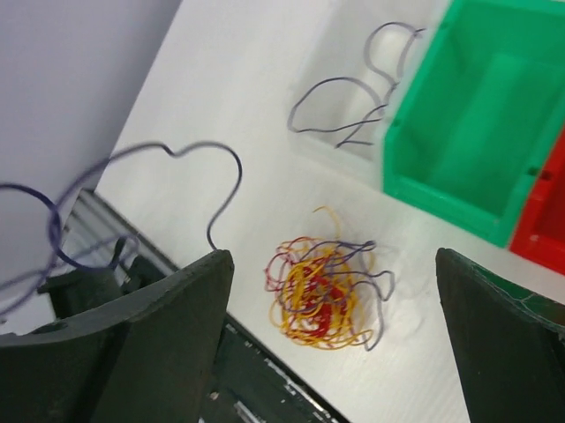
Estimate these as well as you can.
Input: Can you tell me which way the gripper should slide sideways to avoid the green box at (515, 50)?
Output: Left.
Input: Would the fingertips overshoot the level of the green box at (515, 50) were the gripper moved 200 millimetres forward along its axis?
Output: No.
